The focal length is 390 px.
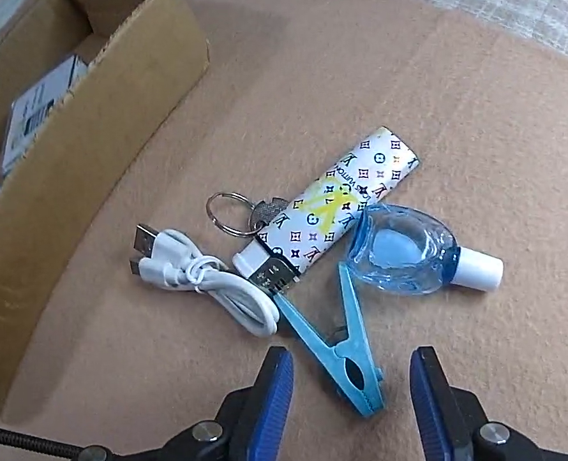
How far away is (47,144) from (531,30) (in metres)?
0.255

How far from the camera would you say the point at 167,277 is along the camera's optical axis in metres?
0.157

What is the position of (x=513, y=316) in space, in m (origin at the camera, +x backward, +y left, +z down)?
(-0.126, -0.085, 0.032)

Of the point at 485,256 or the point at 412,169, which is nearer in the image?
the point at 485,256

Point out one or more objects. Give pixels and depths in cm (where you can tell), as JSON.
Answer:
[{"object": "key ring", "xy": [233, 213]}, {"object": "light blue clothespin", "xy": [342, 356], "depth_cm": 12.8}, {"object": "patterned lighter", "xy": [336, 203], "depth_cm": 14.9}, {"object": "box", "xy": [93, 133], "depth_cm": 16.5}, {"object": "small blue bottle", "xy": [406, 254], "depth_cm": 13.8}, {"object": "white USB cable", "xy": [201, 280]}]

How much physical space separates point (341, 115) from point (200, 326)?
11.4 centimetres

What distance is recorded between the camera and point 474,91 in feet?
0.543

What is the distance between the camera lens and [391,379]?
131 millimetres

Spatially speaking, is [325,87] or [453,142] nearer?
[453,142]

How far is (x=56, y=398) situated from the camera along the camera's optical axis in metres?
0.168

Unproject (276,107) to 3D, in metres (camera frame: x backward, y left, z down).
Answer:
(-0.191, 0.005, -0.061)

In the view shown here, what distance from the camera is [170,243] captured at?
161mm

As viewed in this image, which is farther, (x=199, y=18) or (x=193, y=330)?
(x=199, y=18)

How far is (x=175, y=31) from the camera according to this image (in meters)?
0.175

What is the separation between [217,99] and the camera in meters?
0.204

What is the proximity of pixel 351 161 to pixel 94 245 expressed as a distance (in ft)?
0.452

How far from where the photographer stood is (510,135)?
0.152m

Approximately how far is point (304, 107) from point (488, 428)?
0.525 feet
